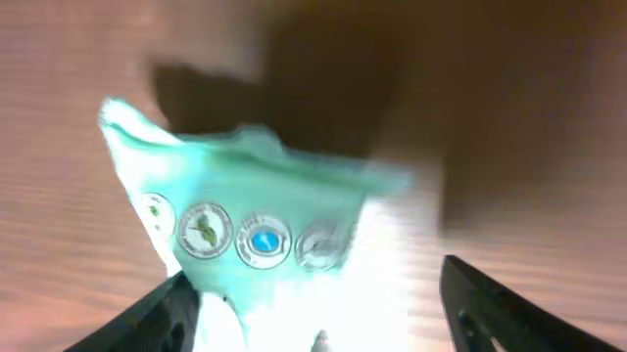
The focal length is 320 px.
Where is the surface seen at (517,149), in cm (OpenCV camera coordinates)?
(6.6, -0.8, 10.0)

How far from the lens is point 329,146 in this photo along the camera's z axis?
0.109m

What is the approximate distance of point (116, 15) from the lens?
10.2 centimetres

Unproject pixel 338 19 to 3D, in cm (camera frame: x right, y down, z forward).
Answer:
(0.8, -4.7, 9.4)

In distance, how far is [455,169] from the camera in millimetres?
106

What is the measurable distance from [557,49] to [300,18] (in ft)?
0.243

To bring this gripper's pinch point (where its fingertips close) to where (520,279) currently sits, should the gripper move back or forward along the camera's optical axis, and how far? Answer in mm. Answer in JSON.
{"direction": "forward", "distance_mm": 22}

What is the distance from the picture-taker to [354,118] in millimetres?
104

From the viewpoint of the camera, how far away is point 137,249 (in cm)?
13.7

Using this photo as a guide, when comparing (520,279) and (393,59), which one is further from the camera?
(520,279)

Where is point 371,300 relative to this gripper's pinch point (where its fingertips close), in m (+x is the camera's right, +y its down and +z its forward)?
(0.025, 0.017, 0.035)

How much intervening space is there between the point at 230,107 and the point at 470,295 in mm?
91

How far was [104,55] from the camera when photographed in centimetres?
10.7

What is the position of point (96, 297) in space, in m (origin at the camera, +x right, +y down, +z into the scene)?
(-0.103, 0.060, 0.152)

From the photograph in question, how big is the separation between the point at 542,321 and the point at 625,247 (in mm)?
77

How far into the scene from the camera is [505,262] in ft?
0.378

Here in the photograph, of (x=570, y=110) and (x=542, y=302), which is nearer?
(x=570, y=110)

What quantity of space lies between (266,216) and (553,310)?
0.116m

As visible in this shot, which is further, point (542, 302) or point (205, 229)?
point (542, 302)

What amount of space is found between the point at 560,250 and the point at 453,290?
54 millimetres

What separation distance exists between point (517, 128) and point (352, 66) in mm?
55

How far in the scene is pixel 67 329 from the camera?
0.164m

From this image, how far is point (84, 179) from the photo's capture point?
127mm

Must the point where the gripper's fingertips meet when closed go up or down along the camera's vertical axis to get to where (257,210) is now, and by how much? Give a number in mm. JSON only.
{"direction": "up", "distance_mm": 25}

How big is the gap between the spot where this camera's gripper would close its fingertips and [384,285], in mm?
44
